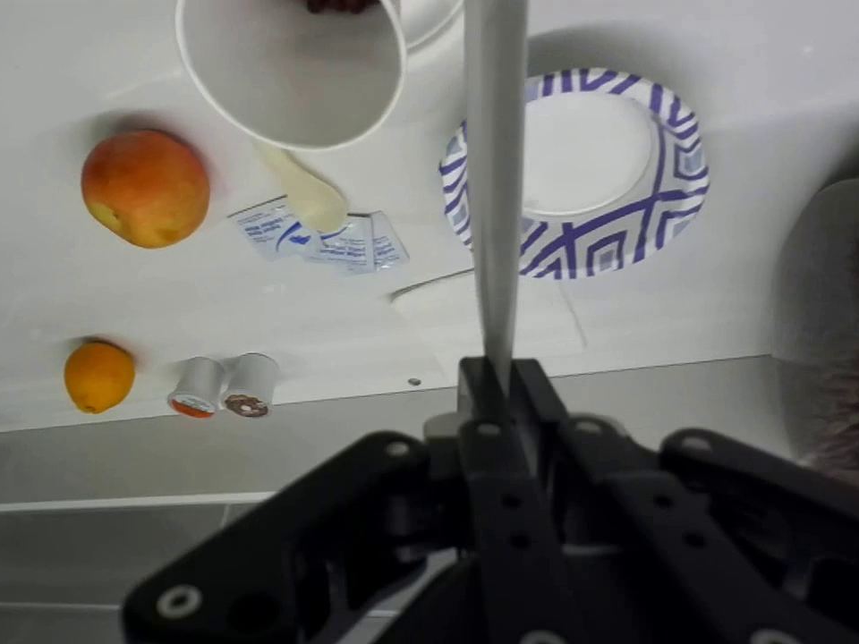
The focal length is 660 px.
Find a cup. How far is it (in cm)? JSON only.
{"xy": [295, 76], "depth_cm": 30.4}
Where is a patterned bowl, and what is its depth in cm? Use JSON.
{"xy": [680, 169], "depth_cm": 37.7}
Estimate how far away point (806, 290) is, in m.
0.425
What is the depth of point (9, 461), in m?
0.803
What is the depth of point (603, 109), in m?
0.377
